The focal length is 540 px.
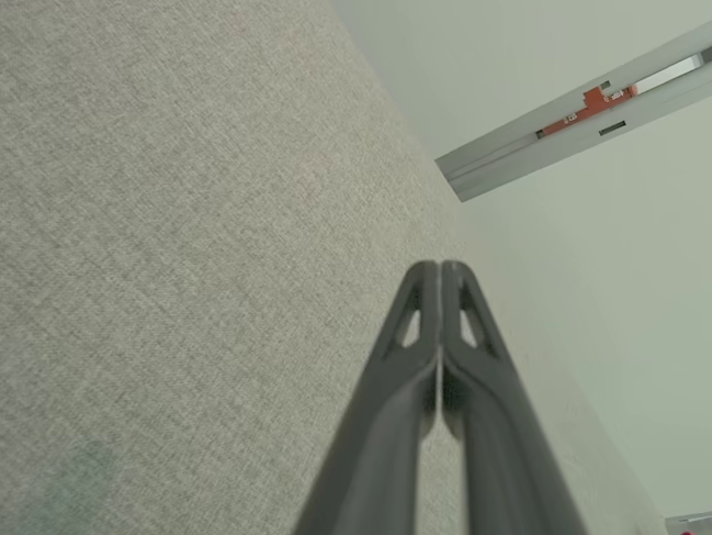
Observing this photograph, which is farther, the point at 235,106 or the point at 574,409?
the point at 574,409

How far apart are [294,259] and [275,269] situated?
0.043ft

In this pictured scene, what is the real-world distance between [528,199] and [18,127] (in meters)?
0.686

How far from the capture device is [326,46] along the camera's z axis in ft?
1.135

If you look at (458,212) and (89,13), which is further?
(458,212)

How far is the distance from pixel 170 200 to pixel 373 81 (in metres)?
0.235

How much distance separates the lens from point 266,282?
226 millimetres

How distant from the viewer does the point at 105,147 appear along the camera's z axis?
191mm

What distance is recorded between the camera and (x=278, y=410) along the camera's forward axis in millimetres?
209

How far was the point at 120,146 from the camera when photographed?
19.5cm

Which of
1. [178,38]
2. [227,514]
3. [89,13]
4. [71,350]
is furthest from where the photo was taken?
[178,38]

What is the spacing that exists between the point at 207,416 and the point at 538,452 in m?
0.146

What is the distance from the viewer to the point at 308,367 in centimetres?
22.8

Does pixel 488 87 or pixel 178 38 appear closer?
pixel 178 38

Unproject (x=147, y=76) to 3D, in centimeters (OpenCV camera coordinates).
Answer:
(-8.1, -7.5, 21.5)

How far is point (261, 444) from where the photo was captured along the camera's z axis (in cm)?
19.9

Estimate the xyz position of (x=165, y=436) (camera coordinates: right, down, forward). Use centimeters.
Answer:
(-5.9, 5.2, 17.4)

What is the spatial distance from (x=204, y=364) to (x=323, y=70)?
0.208 metres

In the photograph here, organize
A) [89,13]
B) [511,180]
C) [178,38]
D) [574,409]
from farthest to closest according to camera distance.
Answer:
[511,180]
[574,409]
[178,38]
[89,13]

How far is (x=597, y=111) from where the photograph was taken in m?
0.662

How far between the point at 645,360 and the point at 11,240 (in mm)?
933

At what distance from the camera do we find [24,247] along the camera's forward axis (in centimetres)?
16.1

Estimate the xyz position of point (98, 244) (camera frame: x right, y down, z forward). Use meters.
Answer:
(-0.081, -0.008, 0.178)
